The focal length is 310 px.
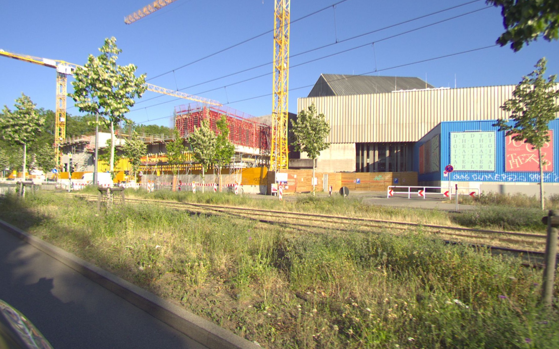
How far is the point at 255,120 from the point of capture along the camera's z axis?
70.6 meters

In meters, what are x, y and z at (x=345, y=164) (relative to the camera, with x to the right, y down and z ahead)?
(12.16, -1.84, 58.46)

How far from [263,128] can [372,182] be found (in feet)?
83.1

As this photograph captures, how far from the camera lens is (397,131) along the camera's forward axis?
2206 inches

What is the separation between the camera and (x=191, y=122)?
153 feet

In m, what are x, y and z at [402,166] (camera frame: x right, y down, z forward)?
(23.85, -1.58, 61.15)

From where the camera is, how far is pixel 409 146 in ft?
195

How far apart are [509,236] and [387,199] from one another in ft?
64.7

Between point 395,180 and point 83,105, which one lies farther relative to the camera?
point 395,180

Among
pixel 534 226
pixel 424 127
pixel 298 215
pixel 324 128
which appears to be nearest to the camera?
pixel 534 226

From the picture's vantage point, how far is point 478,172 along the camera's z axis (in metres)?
35.2

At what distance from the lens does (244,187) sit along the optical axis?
36824 millimetres

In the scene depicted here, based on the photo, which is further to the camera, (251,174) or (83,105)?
(251,174)

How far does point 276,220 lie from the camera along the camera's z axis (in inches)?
487

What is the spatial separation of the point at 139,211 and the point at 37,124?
38.4 feet

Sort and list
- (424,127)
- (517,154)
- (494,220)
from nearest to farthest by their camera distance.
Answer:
(494,220) → (517,154) → (424,127)

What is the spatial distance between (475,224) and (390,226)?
3.20 m

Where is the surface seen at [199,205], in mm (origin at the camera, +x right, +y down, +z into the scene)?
(-4982, 1891, 19293)

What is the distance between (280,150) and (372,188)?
17909 mm

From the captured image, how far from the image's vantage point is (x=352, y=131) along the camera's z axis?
191 ft

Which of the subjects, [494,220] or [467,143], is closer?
[494,220]

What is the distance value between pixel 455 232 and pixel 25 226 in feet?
41.1

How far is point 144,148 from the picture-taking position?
30.1 metres
